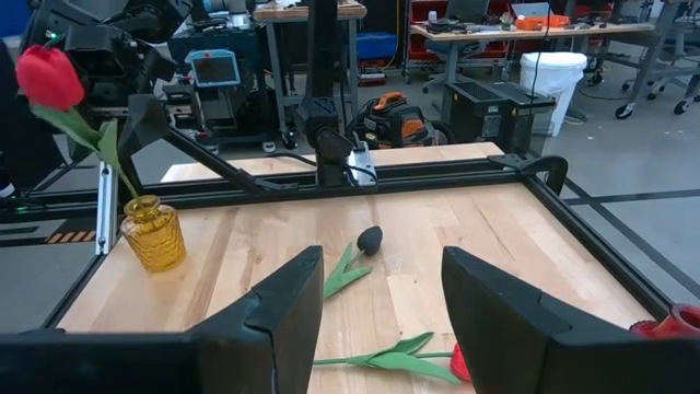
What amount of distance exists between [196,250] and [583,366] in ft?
1.879

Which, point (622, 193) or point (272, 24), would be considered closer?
point (622, 193)

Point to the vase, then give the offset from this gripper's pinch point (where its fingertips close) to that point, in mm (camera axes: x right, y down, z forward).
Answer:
(153,232), offset (-282, 28, 372)

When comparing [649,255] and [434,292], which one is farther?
[649,255]

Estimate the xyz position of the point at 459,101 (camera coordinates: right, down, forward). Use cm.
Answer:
(69.8, -62.8, 227.7)

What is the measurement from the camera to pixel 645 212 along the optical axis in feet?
6.524

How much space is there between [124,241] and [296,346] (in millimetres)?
617

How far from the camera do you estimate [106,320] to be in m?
0.441

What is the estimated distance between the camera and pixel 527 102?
2062 mm

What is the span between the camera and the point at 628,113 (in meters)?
3.187

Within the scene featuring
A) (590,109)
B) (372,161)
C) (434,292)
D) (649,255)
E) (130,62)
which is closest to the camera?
(130,62)

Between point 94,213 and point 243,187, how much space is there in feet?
0.883

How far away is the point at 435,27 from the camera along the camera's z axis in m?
3.029

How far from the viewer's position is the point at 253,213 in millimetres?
625

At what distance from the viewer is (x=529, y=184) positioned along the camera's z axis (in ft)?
2.157

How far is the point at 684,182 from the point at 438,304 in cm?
272.1

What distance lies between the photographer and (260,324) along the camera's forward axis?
0.060 meters

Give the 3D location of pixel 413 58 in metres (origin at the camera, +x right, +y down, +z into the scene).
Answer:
(0.750, -1.689, 4.256)
